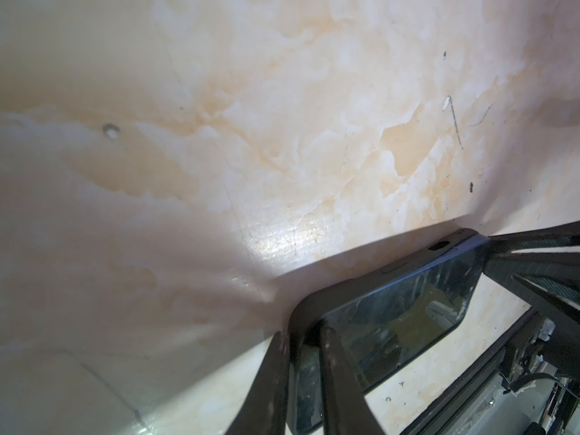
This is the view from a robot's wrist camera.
Prompt: Estimate the real-world distance between the spot at pixel 276,206 and the dark phone case @ 403,264. Use centimeters. Format: JSON
Response: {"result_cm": 8}

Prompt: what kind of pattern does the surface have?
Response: it has a marble-like pattern in cream and light orange-tan.

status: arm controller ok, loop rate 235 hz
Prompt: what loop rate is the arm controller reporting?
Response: it's reporting a loop rate of 235 hz.

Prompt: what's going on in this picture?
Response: a dark, phone-like object with rounded corners is by black gripper fingers on a pale, shiny surface.

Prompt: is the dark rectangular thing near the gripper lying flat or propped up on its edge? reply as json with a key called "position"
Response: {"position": "propped up on its edge"}

